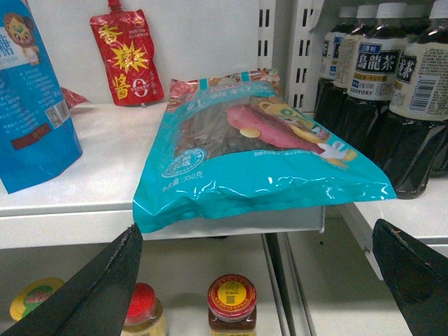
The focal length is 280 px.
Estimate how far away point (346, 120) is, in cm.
39.8
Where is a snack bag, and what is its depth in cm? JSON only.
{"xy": [39, 143], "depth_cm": 27.7}
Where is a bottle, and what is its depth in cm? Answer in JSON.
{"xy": [413, 132], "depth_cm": 29.7}
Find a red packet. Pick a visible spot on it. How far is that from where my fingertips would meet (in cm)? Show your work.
Where the fingertips would meet: at (254, 239), depth ≈ 10.0 cm
Red packet: at (123, 38), depth ≈ 46.7 cm
Forward = object depth − fingertip depth = 46.7 − 10.0 = 36.7 cm
Right of the fingertips ≈ -18.8 cm
Down from the fingertips ≈ -25.4 cm
Total distance = √(forward² + right² + down²) = √(36.7² + (-18.8)² + (-25.4)²) = 48.4 cm
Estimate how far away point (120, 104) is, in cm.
51.2
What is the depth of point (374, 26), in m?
0.369
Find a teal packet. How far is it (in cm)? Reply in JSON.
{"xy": [234, 152], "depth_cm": 24.9}
